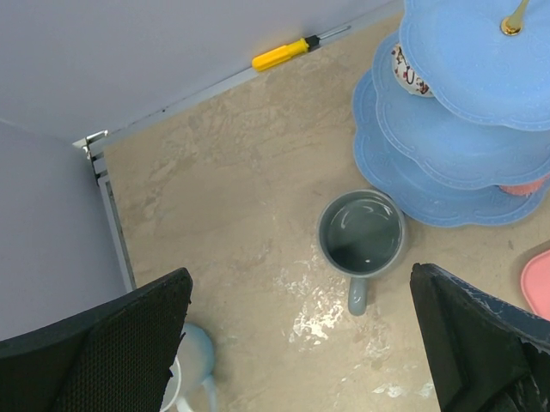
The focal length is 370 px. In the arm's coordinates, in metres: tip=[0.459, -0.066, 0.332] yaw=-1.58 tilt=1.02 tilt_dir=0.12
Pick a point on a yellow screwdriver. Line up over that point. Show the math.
Yellow screwdriver: at (306, 45)
Spot straight below the gripper: (362, 274)
Gap right in the image ~ -0.082 m
Gap up in the image ~ 0.313 m
Image right, in the arm's axes = (cos(yaw), sin(yaw)) = (cos(-1.58), sin(-1.58)) = (-0.009, -1.000)
Image up, in the arm's axes = (-sin(yaw), cos(yaw)) = (1.000, -0.009)
Move = gap right * image right + gap up * image up = -0.082 * (-0.009, -1.000) + 0.313 * (1.000, -0.009) = (0.314, 0.079) m
New position = tip + move = (0.459, -0.066) + (0.314, 0.079) = (0.773, 0.013) m
Length of the move = sqrt(0.314**2 + 0.079**2) = 0.324 m
Lined up already (within 0.02 m)? 0.324 >= 0.02, so no
